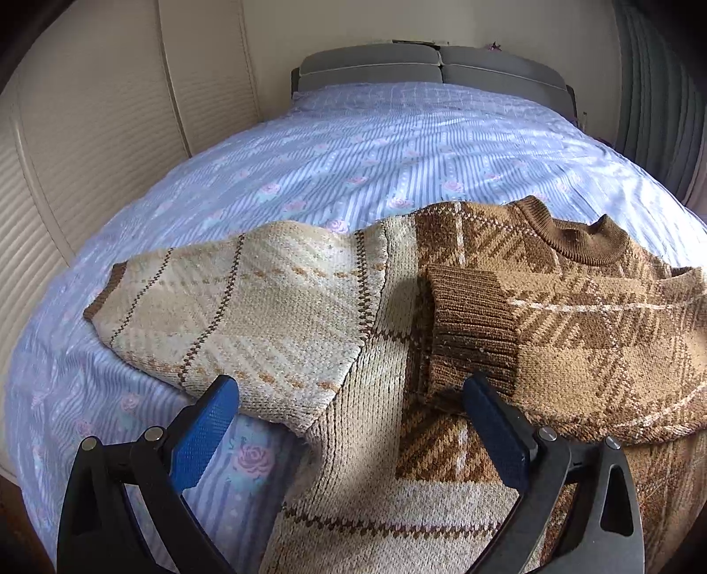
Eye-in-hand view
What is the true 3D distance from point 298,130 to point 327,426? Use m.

Around 0.637 m

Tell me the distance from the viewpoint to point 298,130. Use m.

Around 0.540 m

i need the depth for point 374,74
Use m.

Around 1.199 m

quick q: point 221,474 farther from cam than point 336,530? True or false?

True

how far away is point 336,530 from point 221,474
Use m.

Around 0.062 m

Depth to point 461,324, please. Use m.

Around 0.121 m

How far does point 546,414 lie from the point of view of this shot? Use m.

Around 0.094 m

